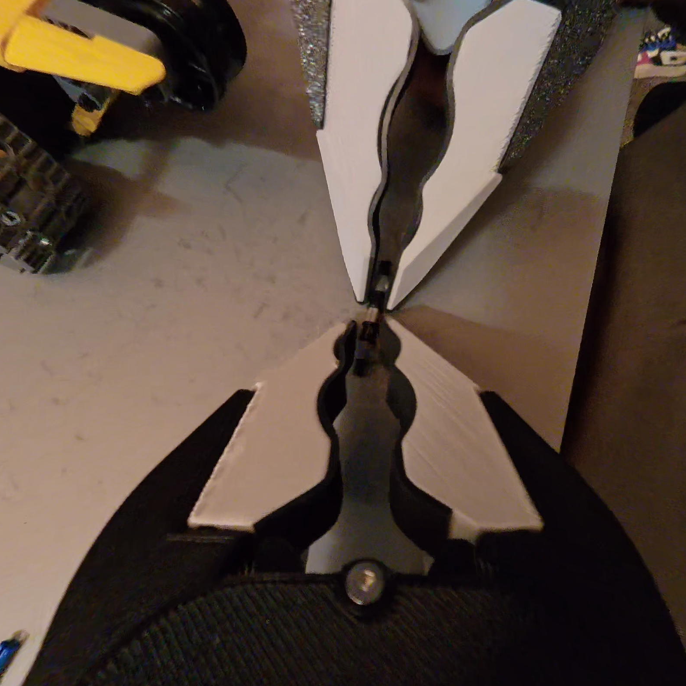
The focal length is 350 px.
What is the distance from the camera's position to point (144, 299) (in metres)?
0.16

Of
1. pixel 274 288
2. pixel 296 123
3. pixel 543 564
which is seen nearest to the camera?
pixel 543 564

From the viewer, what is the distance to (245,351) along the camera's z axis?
15.3 centimetres

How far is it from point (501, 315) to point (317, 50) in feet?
0.40

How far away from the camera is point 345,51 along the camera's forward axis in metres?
0.11

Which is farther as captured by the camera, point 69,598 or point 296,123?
point 296,123

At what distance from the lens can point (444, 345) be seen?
15.5cm

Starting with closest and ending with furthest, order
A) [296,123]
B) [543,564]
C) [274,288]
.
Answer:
[543,564] < [274,288] < [296,123]

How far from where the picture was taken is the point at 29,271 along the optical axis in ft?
0.49

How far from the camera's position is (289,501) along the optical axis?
0.218 ft

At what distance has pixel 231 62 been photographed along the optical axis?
12.0 centimetres

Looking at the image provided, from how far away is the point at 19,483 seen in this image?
138 millimetres

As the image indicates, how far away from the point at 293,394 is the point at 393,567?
8.6cm

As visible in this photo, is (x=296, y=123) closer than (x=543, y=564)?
No

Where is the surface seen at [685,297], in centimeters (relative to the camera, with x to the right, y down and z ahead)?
(15.5, -2.0, 14.7)

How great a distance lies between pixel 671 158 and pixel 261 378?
242 mm

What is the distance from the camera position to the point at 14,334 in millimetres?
154

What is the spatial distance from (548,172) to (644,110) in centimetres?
24.7

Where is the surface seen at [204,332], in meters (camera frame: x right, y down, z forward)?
(-0.058, -0.004, 0.155)

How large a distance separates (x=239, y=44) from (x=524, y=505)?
15.1 centimetres

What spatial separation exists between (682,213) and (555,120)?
0.08 m

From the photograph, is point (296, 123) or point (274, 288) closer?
point (274, 288)

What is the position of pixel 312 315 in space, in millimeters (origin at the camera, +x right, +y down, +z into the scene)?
(-13, -12, 158)
